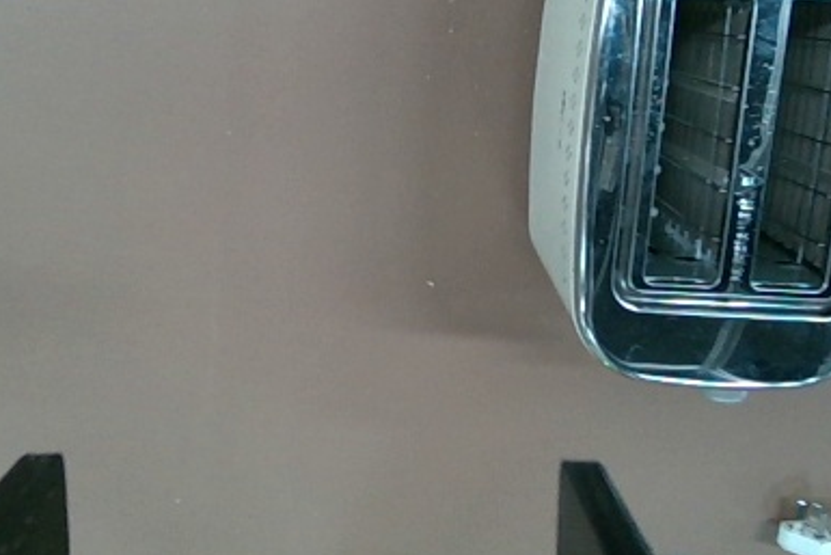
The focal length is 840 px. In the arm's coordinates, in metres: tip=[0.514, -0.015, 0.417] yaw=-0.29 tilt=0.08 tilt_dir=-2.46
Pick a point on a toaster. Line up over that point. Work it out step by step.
Toaster: at (750, 150)
Where the gripper would land: (379, 152)
Error right in the image ~ 0.181 m
Error up in the image ~ 0.027 m
Image right, in the arm's axes = (cos(yaw), sin(yaw)) = (cos(-0.29), sin(-0.29)) = (0.958, -0.286)
Image up, in the arm's axes = (-sin(yaw), cos(yaw)) = (0.286, 0.958)
Move = error right * image right + error up * image up = 0.181 * (0.958, -0.286) + 0.027 * (0.286, 0.958) = (0.181, -0.026) m
Target = tip + move = (0.514, -0.015) + (0.181, -0.026) = (0.695, -0.041) m
Distance to move = sqrt(0.181**2 + (-0.026)**2) = 0.183 m
Lined up already (within 0.02 m)? 0.183 >= 0.02, so no
